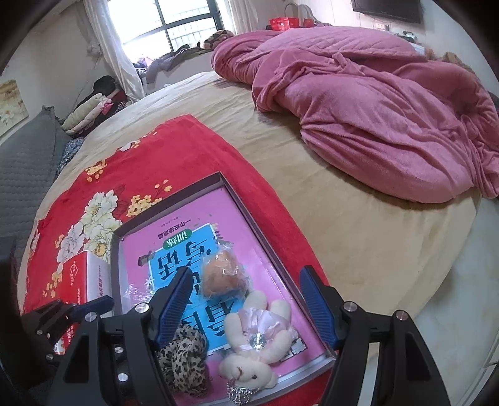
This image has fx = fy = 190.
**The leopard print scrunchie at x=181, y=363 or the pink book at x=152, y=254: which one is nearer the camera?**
the leopard print scrunchie

